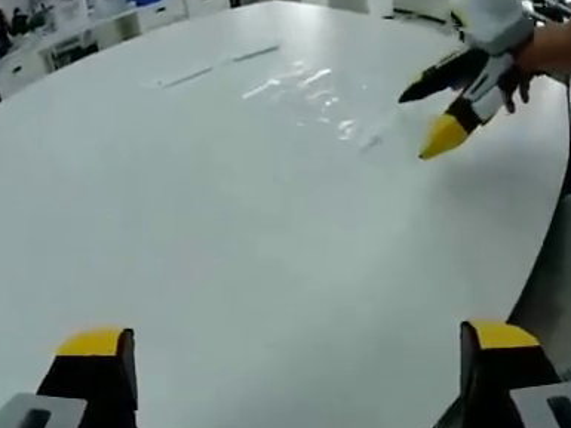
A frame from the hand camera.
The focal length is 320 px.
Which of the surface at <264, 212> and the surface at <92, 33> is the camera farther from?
Farther: the surface at <92, 33>
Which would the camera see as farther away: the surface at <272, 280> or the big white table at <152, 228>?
The big white table at <152, 228> is more distant.
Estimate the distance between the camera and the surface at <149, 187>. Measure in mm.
The camera is 307 mm from the surface at <149, 187>.
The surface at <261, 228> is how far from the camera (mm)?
It's roughly 259 mm from the lens.
